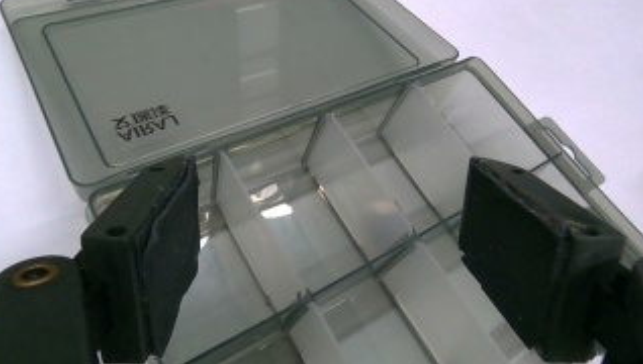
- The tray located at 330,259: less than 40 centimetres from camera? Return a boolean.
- True
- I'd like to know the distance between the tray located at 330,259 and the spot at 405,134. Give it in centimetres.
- Approx. 7.3 centimetres
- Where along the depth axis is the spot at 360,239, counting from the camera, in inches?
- Approx. 7.7 inches
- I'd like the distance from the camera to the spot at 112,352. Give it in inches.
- Approx. 2.8 inches
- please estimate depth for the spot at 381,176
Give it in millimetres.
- Approx. 227 millimetres
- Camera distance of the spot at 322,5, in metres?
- Approx. 0.282 metres
